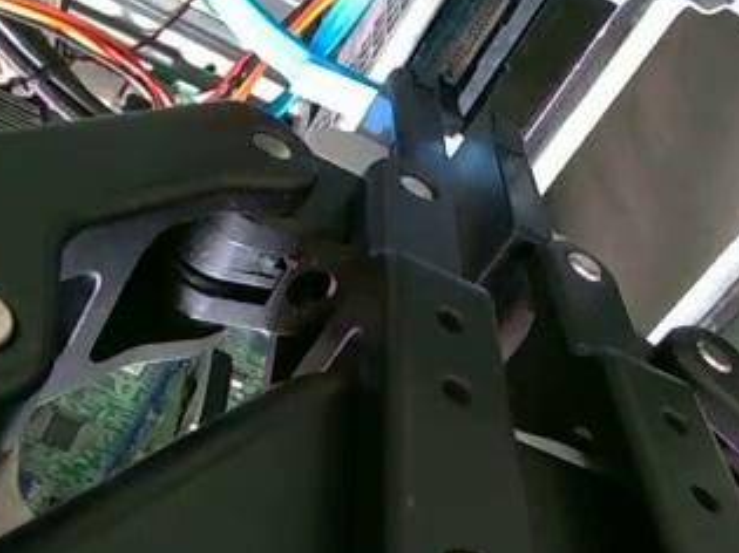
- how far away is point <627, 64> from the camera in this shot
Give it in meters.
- Around 0.179 m
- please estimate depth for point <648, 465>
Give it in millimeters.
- Around 89 mm
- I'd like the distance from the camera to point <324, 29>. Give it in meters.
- Around 0.254 m
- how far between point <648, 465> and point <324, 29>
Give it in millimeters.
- Around 191 mm
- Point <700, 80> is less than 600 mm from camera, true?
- Yes
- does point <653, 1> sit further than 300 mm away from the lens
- No
